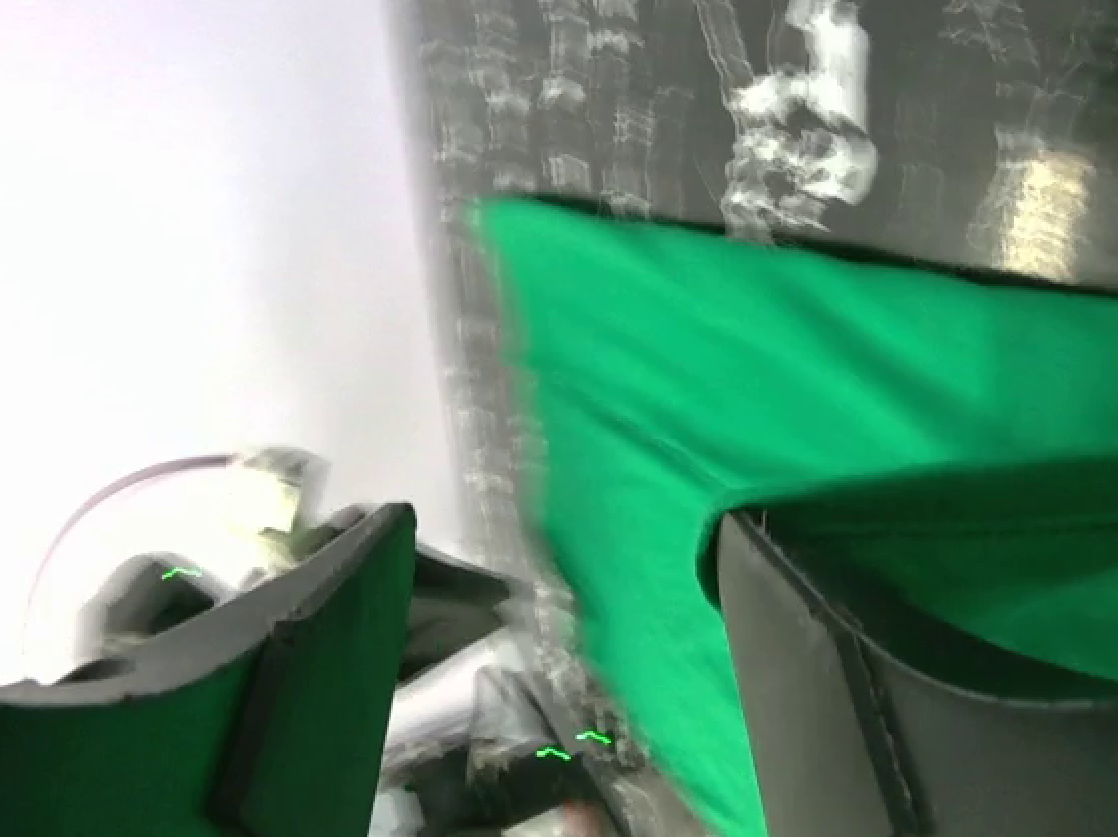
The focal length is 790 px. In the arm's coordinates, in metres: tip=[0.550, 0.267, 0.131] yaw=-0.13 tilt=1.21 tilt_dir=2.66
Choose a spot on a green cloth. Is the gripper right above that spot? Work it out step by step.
Green cloth: pixel (710, 373)
Where the gripper would land: (1003, 395)
Gap right in the picture ~ -0.118 m
Gap up in the picture ~ -0.052 m, ignoring height (the point only appears above the landing spot because of the viewpoint)
Picture right, in the arm's axes = (cos(yaw), sin(yaw)) = (cos(-0.13), sin(-0.13)) = (0.992, -0.130)
Picture up, in the arm's axes = (-sin(yaw), cos(yaw)) = (0.130, 0.992)
Move = gap right * picture right + gap up * picture up = -0.118 * (0.992, -0.130) + (-0.052) * (0.130, 0.992) = (-0.124, -0.036) m
Target = tip + move = (0.550, 0.267) + (-0.124, -0.036) = (0.426, 0.231) m
Length of the move = sqrt((-0.124)**2 + (-0.036)**2) = 0.129 m
Lined up (within 0.02 m)? 0.129 >= 0.02, so no
